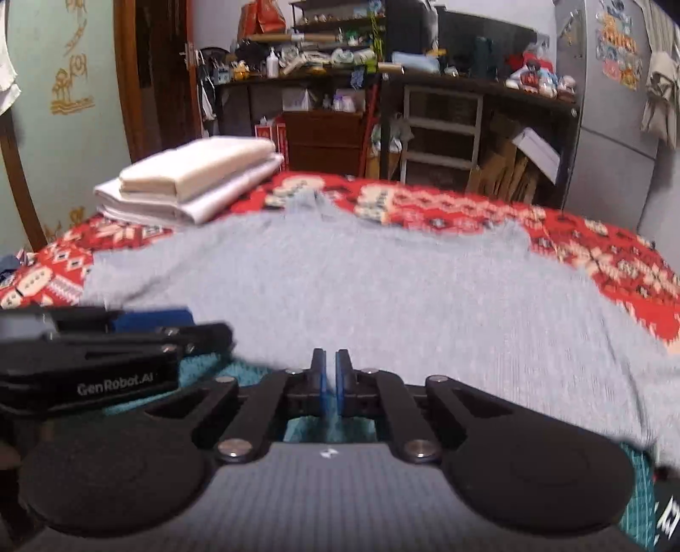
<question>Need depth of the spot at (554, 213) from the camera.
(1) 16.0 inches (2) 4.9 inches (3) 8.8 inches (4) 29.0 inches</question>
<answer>(1)</answer>
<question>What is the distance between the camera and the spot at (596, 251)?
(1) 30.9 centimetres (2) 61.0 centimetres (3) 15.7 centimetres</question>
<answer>(1)</answer>
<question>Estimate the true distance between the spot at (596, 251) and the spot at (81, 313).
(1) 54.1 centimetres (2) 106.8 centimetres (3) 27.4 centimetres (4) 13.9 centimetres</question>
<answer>(1)</answer>
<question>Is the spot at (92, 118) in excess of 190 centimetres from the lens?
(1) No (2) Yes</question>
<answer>(1)</answer>
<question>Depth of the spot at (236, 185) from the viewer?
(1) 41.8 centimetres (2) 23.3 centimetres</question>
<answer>(1)</answer>
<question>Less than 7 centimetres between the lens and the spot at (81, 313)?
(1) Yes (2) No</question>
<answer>(2)</answer>
